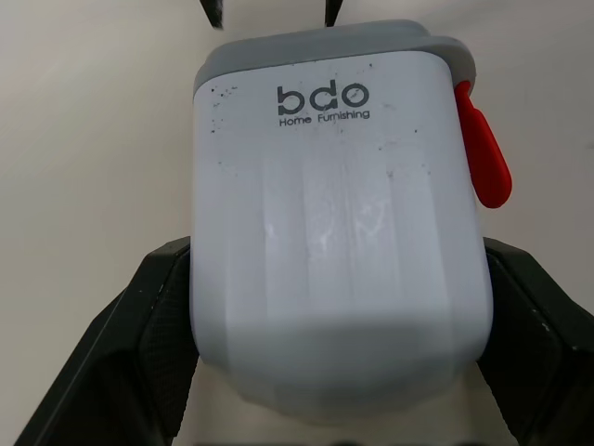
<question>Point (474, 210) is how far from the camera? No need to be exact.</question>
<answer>0.07 m</answer>
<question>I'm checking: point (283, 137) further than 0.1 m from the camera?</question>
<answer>nope</answer>
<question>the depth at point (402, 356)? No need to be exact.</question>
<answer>0.06 m</answer>
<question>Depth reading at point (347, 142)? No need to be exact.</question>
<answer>0.07 m</answer>
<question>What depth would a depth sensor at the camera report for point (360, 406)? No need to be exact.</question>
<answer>0.07 m</answer>
